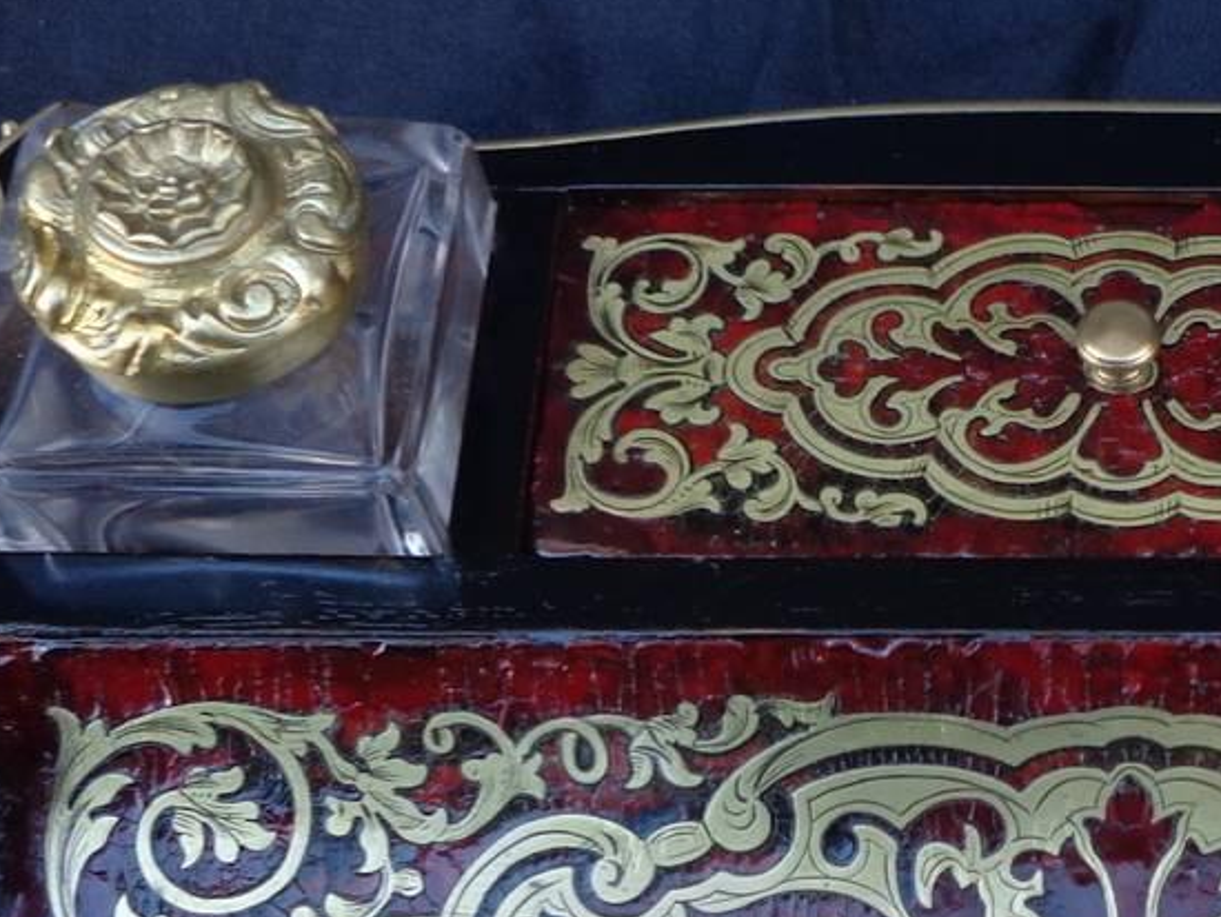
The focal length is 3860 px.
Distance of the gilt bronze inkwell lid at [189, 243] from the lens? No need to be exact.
50 cm.

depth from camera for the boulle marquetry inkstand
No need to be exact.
Its depth is about 53 cm.

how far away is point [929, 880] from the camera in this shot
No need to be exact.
53 cm or so.

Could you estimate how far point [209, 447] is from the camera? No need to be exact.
Roughly 51 cm from the viewpoint.

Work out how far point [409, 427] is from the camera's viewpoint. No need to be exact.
Its depth is about 52 cm.

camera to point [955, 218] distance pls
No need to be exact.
About 56 cm from the camera.

